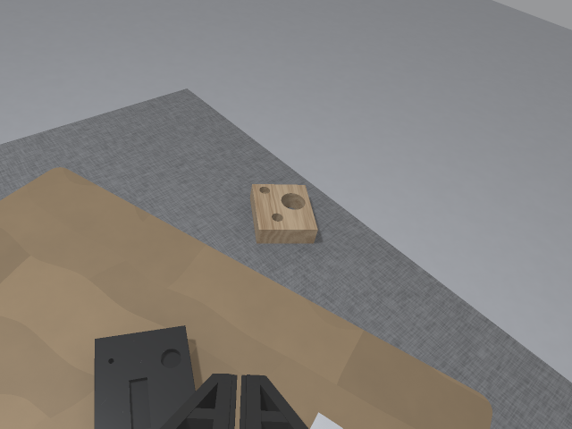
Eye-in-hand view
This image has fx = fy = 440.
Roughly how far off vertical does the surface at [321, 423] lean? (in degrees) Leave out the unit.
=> 90
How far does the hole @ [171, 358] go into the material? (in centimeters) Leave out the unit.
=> 0.6
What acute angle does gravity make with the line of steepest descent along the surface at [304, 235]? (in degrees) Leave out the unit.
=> 0
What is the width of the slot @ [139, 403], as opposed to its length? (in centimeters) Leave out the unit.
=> 1.4
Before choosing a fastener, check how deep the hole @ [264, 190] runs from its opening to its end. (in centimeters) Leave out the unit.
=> 0.9
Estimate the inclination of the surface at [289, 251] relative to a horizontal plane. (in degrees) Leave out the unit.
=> 0
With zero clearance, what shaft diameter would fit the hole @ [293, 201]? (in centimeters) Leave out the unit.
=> 2.8
